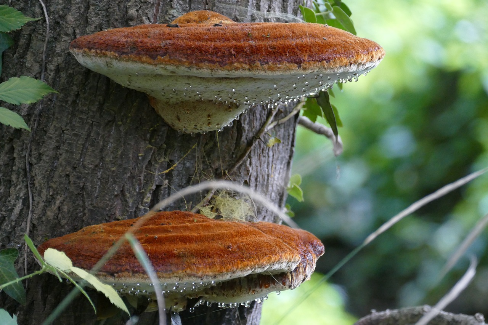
**Question:** I'd like to know the width of the thin dry twig at pixel 451,293. [m] Tell me briefly.
**Answer:** I'd estimate 0.006 m.

**Question:** What is the distance between the thin dry twig at pixel 451,293 and the pale yellow-green leaf at pixel 101,287, measured point to point? [m] Tell me briefly.
**Answer:** About 0.209 m, straight-line.

**Question:** What is the distance between the camera and the pale yellow-green leaf at pixel 101,287? [m] Tell me briefly.
**Answer:** Looks like 0.373 m.

**Question:** What distance separates the thin dry twig at pixel 451,293 from the camera? [m] Tell me briefly.
**Answer:** Maybe 0.364 m.

